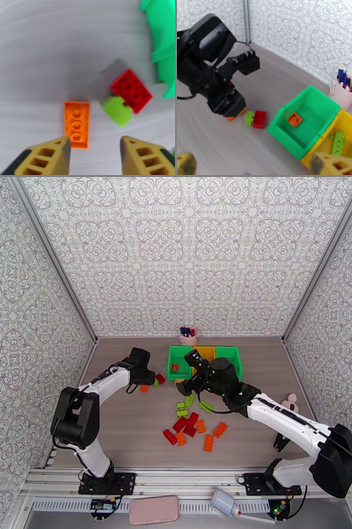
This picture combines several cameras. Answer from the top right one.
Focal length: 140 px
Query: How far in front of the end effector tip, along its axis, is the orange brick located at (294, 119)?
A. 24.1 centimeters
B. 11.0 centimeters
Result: A.
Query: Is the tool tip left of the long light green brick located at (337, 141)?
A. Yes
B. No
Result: A.
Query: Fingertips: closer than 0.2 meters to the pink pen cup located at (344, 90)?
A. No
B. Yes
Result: A.
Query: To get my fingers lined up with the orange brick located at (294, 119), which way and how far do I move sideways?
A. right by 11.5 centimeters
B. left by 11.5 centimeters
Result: A.
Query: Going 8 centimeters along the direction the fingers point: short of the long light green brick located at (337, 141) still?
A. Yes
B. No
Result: A.
